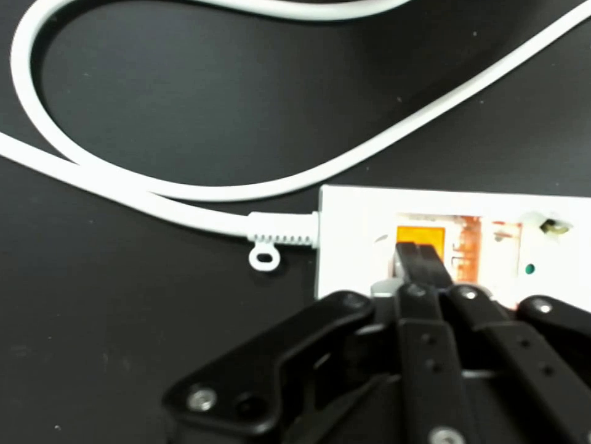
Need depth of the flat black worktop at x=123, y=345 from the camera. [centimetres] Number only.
21.3

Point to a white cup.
no white cup in this image

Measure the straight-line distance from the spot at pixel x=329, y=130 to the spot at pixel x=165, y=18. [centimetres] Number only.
8.6

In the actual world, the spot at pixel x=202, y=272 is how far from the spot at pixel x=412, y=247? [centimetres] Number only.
9.9

